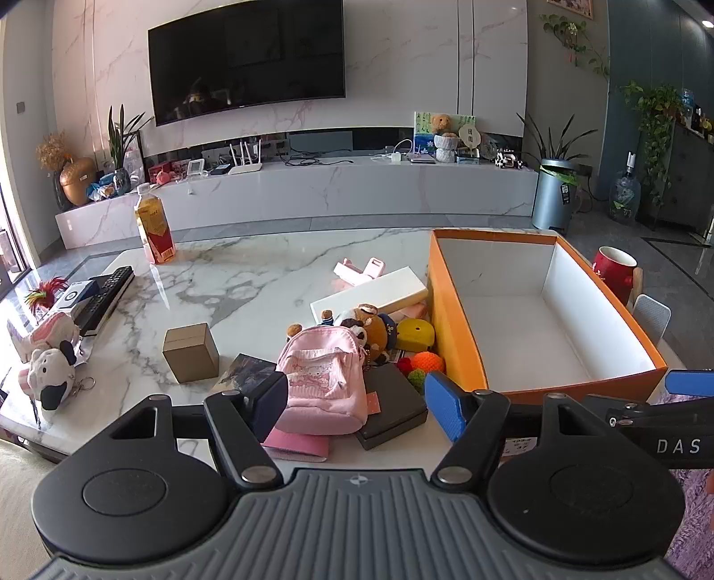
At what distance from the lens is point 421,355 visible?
13.88 inches

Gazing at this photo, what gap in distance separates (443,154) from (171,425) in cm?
195.9

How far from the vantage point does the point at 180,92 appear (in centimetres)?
144.0

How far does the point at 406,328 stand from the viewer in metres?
0.41

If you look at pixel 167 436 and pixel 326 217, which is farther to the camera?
pixel 326 217

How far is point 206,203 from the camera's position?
1.75 metres

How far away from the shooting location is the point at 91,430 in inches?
11.41

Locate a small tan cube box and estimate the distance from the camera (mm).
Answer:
[191, 353], 347 mm

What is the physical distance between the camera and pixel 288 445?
0.932ft

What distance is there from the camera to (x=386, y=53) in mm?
1498

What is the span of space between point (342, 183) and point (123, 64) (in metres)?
1.69

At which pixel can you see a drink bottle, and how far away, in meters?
(154, 228), 0.591 meters

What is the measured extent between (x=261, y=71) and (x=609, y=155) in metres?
2.43

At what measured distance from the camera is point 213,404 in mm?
85

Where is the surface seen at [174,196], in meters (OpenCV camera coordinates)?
(-1.088, -0.595, 1.703)

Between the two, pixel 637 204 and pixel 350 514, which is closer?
pixel 350 514

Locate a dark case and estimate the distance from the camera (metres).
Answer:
(393, 408), 0.305 metres

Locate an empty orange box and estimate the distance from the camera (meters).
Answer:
(451, 321), 0.323 meters

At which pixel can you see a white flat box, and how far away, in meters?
(371, 297), 0.433 meters

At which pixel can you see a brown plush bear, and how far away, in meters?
(371,328), 0.373 meters

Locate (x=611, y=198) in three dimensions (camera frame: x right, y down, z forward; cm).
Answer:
(191.5, -74.2, 189.1)

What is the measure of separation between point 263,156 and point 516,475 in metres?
2.06

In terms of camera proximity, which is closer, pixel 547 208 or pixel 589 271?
pixel 589 271
